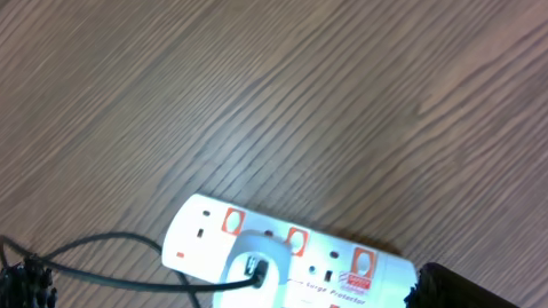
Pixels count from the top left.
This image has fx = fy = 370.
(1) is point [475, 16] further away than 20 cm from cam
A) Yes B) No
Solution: A
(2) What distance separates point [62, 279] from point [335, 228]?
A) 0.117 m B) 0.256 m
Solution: B
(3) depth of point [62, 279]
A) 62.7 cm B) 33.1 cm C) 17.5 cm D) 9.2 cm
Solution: B
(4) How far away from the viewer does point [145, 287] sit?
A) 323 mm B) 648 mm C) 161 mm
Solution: A
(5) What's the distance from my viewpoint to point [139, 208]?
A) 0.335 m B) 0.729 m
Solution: A
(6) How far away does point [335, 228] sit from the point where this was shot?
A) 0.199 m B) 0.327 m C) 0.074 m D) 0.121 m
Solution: B
